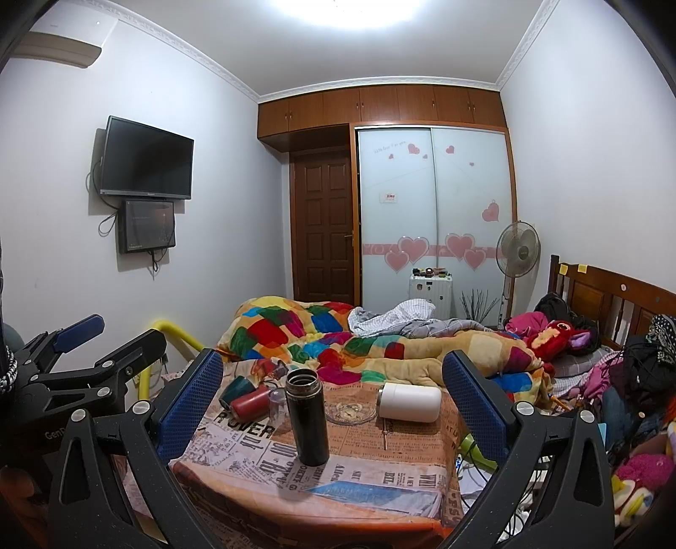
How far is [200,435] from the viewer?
0.479m

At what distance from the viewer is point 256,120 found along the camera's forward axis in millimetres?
2395

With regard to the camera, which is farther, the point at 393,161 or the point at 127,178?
the point at 393,161

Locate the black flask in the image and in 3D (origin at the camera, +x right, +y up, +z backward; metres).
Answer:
[307, 416], at (-0.036, -0.225, -0.385)

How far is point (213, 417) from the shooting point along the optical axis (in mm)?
553

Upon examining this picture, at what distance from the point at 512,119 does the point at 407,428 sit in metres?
2.628

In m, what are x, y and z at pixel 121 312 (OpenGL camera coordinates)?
(-1.159, -0.186, -1.099)

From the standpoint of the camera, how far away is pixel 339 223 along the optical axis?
307.0 centimetres

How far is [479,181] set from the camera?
2.014 m

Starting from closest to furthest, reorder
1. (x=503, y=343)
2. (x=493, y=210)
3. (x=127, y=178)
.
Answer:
(x=503, y=343)
(x=127, y=178)
(x=493, y=210)

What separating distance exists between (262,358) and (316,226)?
7.989 ft

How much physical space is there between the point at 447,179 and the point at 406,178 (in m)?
0.390

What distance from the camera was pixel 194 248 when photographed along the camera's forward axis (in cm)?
173.3

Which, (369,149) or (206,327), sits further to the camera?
(369,149)

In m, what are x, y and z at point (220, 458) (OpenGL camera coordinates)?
(-0.228, -0.376, -0.416)

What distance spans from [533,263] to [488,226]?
2.074 feet

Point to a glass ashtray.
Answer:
(351, 412)

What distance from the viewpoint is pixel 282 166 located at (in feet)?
10.189

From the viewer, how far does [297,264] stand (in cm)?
331.1
